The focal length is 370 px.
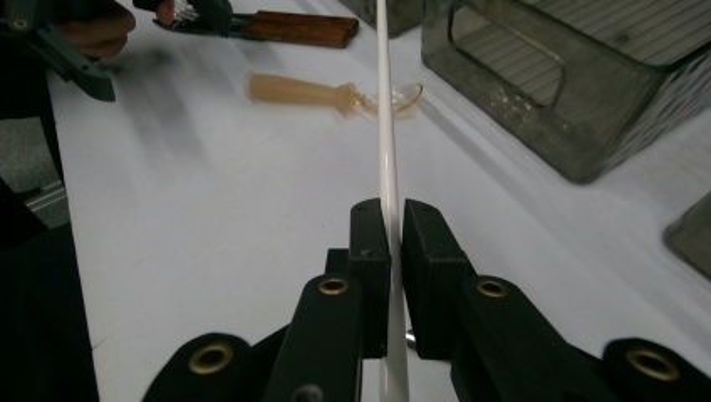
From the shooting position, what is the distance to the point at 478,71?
8.73 inches

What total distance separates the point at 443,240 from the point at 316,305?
0.03 m

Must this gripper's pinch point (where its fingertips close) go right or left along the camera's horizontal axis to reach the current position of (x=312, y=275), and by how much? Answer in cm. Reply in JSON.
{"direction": "left", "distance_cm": 3.1}

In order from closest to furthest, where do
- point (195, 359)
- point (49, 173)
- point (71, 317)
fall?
1. point (195, 359)
2. point (71, 317)
3. point (49, 173)

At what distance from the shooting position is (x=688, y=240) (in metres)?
0.17

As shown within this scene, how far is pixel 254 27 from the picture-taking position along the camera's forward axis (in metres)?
0.32

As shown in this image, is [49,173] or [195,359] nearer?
[195,359]

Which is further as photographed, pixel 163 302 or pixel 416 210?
pixel 163 302

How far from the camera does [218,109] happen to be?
0.27 metres

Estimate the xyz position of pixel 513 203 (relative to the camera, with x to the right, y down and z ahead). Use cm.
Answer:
(8.7, 0.1, 19.9)

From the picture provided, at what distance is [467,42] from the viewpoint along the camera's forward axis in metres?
0.24

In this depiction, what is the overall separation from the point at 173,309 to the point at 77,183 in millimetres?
130

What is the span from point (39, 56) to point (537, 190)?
282mm

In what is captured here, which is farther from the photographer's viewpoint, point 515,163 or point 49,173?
point 49,173

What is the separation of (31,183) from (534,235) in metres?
1.49

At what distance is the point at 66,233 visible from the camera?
0.909ft

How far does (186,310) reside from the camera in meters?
0.19

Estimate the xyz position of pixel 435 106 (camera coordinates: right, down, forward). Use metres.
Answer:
(0.054, -0.065, 0.248)

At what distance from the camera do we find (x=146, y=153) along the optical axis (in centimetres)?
25.5

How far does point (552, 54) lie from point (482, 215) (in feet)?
0.28

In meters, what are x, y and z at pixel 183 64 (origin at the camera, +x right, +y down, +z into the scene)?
(-0.147, -0.118, 0.312)

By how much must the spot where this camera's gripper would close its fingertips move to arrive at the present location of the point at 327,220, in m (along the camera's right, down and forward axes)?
(-0.024, 0.004, 0.094)

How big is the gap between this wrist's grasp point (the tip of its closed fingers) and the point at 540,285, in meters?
0.10

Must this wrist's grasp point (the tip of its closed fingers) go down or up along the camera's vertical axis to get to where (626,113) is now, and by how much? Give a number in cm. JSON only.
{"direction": "up", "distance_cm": 4.5}

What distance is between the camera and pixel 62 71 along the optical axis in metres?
0.20

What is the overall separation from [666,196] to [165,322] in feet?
0.88

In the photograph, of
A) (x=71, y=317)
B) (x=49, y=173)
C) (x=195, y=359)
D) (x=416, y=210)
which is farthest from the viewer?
(x=49, y=173)
